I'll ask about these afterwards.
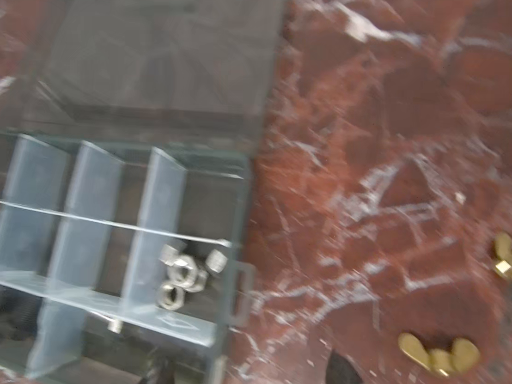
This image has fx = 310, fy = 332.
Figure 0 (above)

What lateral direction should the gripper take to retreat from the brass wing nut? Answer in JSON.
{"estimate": "left"}

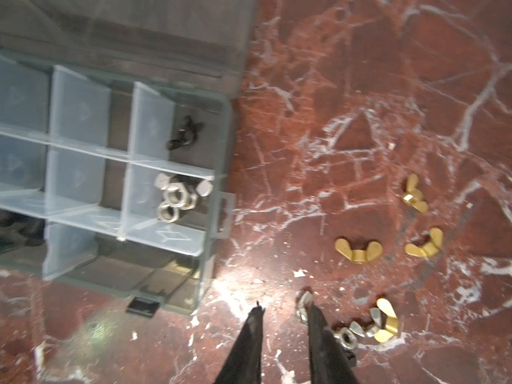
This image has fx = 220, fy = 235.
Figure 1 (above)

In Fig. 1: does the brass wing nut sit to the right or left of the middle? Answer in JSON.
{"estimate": "right"}

